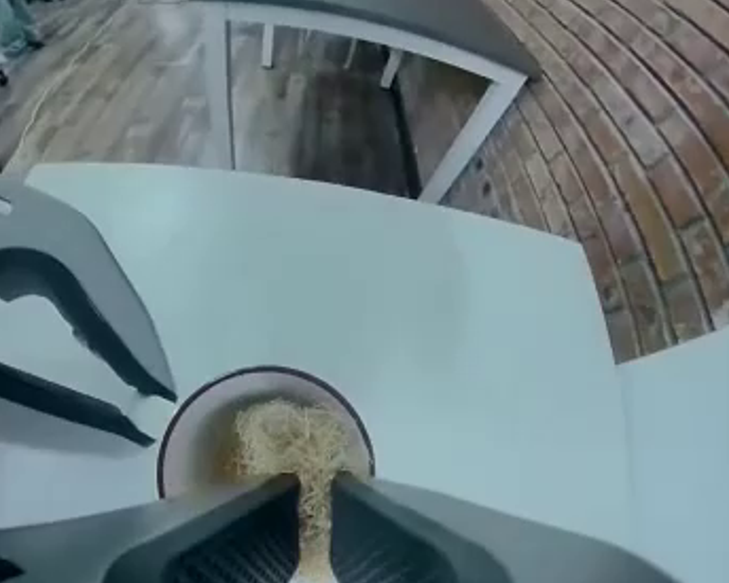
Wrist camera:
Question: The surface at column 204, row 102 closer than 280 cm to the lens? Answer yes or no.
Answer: yes

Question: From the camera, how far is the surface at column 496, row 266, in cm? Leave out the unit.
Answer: 29.6

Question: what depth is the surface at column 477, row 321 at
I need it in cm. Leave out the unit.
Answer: 26.3

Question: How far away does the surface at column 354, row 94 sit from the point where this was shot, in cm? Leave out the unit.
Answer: 163.0

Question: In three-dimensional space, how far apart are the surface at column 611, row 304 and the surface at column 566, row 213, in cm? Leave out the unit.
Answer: 21.3

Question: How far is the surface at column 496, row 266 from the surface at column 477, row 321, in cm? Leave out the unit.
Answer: 6.6

